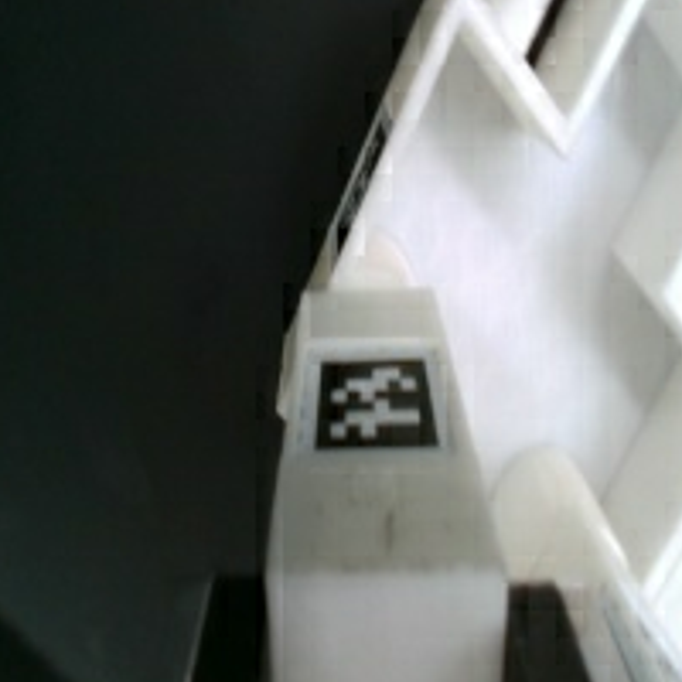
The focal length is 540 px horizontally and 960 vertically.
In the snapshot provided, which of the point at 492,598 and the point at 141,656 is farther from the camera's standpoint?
the point at 141,656

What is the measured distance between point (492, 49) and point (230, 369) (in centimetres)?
8.9

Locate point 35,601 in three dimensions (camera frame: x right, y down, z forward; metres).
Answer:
(-0.098, 0.047, 0.174)

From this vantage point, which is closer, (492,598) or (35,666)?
(492,598)

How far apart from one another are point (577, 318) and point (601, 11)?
0.050 meters

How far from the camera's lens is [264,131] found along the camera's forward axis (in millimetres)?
147

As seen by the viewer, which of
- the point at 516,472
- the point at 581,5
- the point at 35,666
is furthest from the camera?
the point at 35,666

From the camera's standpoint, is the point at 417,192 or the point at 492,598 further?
the point at 417,192

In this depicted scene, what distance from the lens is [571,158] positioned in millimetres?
145

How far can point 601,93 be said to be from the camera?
0.142 metres

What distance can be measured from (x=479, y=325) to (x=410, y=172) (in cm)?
3.2

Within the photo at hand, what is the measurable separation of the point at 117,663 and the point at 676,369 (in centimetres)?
18.1

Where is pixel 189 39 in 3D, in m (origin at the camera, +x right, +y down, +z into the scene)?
(-0.040, -0.045, 0.142)

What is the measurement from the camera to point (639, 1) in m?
0.114

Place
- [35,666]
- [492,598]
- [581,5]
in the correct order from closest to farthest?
1. [492,598]
2. [581,5]
3. [35,666]

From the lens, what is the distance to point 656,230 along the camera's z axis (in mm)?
137

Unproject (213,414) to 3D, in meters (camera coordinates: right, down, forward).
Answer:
(-0.039, 0.012, 0.163)

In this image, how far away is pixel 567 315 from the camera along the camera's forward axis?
153mm

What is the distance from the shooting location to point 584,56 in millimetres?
122

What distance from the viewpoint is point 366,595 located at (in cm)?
6.6

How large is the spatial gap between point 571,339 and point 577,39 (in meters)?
0.049

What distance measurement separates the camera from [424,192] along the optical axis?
0.480ft

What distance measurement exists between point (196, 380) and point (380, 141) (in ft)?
0.225
